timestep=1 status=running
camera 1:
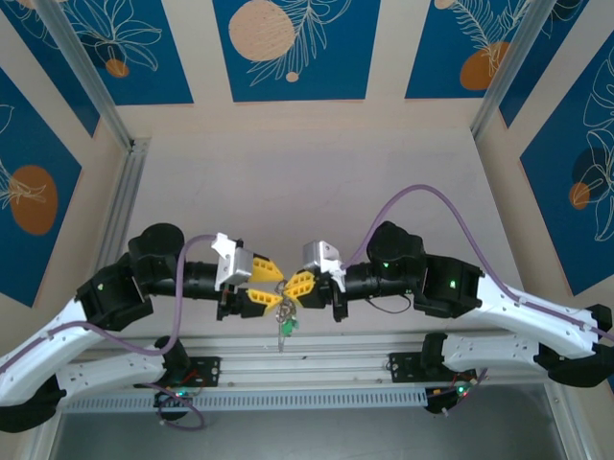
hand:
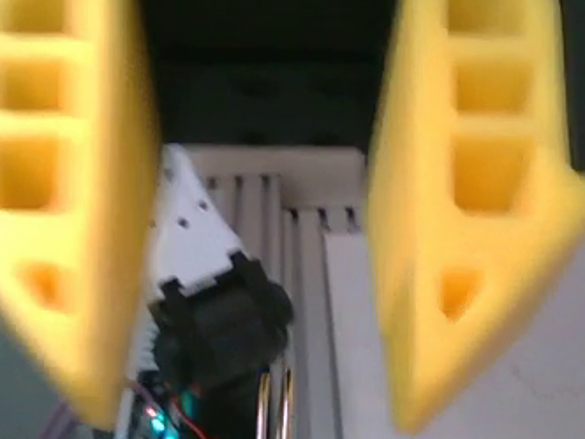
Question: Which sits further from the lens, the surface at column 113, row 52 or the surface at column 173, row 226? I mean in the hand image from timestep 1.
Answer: The surface at column 173, row 226.

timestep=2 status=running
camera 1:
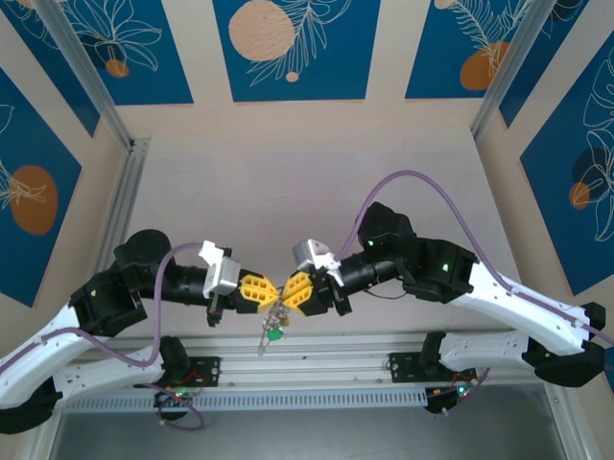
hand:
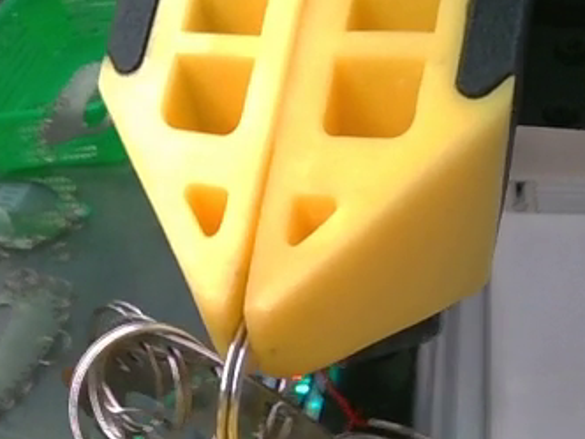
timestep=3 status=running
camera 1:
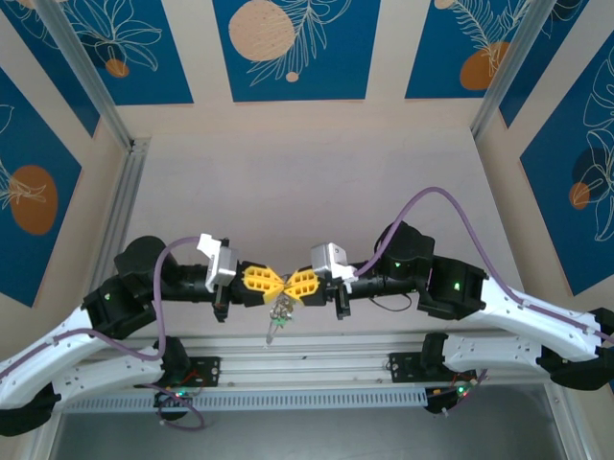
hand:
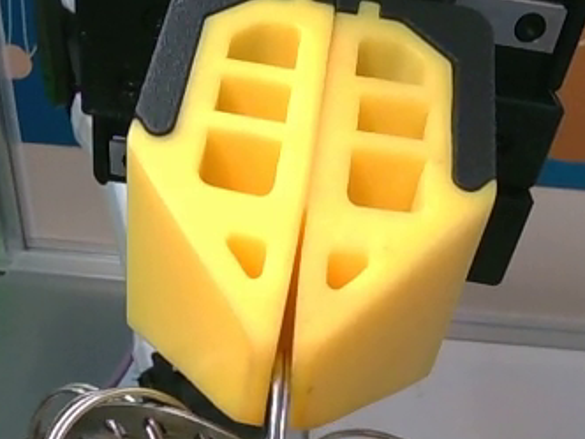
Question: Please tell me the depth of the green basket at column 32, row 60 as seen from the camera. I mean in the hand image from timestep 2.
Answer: About 980 millimeters.

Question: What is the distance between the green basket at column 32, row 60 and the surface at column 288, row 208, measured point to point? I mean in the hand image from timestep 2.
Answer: About 1004 millimeters.

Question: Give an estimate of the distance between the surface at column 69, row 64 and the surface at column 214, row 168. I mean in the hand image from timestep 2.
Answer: About 1020 millimeters.

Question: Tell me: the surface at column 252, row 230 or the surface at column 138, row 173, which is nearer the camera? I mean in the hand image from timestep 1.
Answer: The surface at column 138, row 173.

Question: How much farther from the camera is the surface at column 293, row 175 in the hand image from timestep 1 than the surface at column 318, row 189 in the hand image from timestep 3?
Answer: 680 millimeters.

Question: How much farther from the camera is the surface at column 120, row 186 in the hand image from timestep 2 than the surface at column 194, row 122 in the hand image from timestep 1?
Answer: 627 millimeters.

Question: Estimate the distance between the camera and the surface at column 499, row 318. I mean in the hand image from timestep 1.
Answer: About 81 millimeters.

